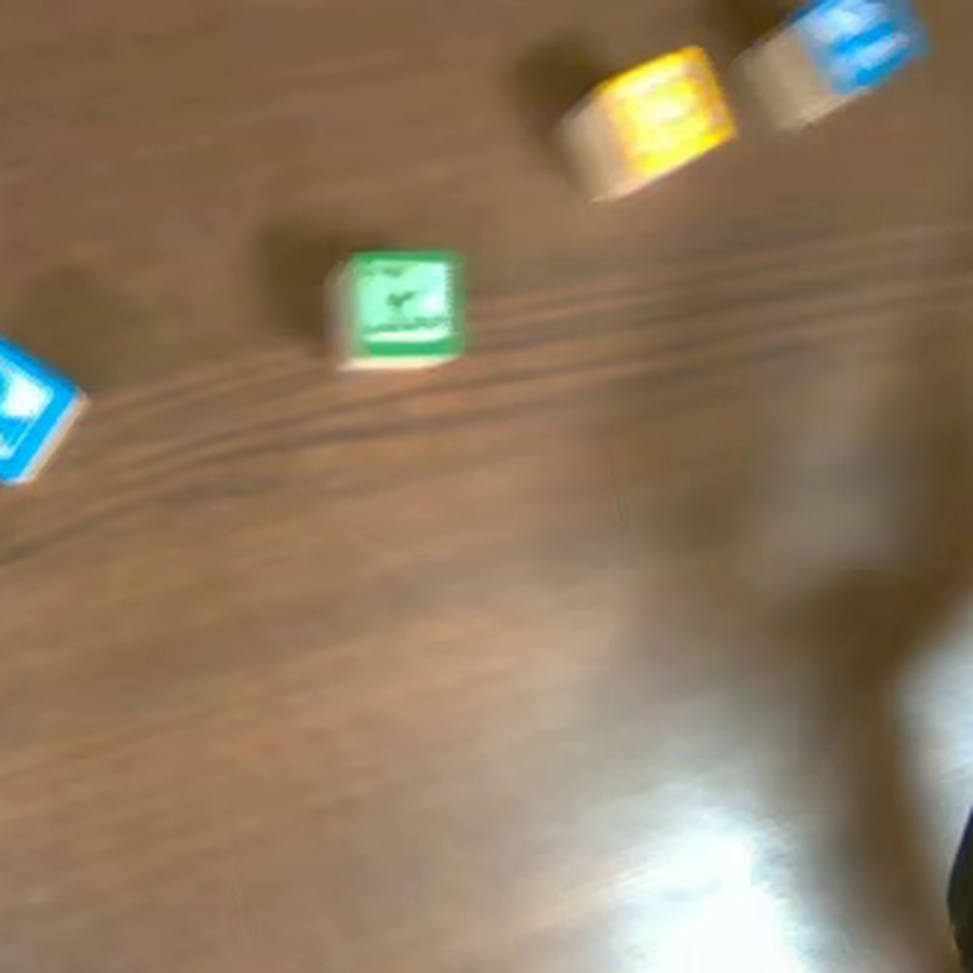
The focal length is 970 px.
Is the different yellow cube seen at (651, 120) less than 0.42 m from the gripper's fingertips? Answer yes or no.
yes

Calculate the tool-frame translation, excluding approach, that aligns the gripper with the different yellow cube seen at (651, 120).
right by 0.071 m, then up by 0.057 m

